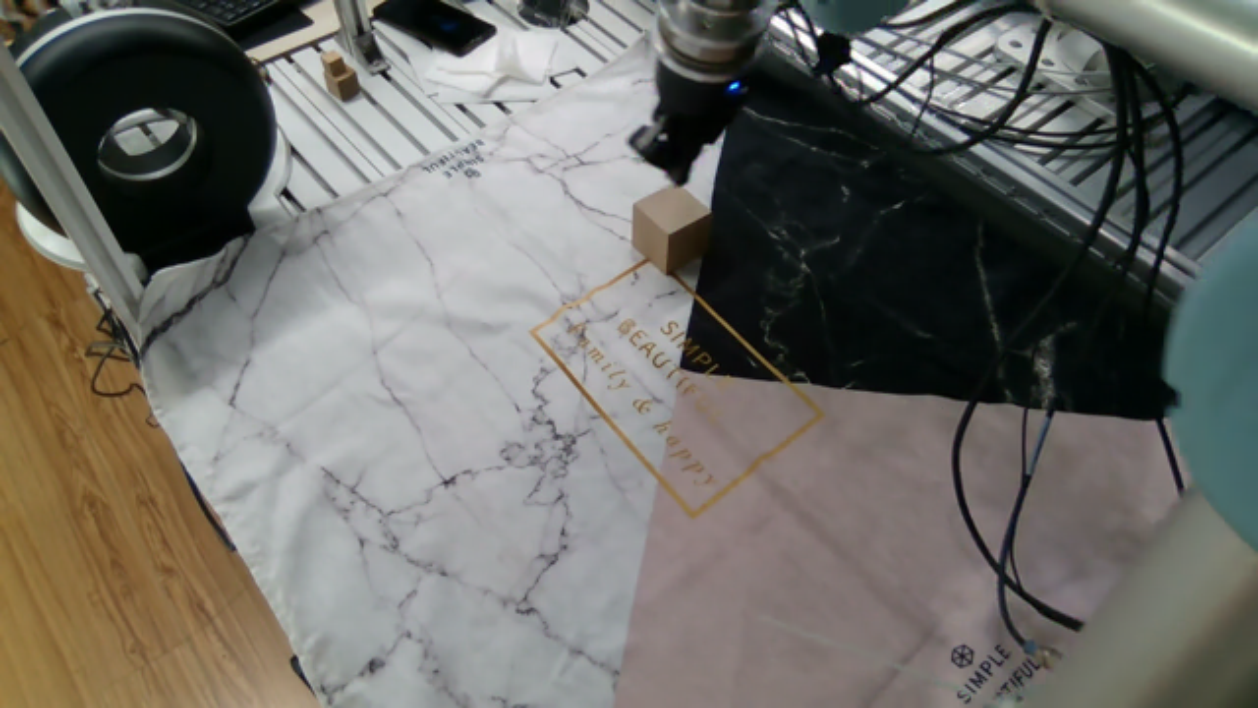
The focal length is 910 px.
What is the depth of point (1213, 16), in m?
0.39
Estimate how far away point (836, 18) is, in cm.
51.1
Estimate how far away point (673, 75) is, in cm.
71.6
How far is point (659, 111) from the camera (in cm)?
76.0
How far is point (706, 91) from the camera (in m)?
0.71
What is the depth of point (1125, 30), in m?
0.43
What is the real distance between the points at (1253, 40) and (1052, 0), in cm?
11.4
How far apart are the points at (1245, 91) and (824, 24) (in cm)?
21.1
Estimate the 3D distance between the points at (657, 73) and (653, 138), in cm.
5.6
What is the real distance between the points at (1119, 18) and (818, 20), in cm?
15.2
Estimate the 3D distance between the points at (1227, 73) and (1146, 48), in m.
0.04
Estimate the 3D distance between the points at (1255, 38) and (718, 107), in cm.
41.2
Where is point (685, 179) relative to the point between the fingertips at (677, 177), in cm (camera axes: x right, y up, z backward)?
0.7, -0.4, 0.9
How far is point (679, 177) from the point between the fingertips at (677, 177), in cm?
1.7
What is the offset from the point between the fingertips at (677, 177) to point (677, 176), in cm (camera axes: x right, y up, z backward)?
-0.1, -0.2, 1.8
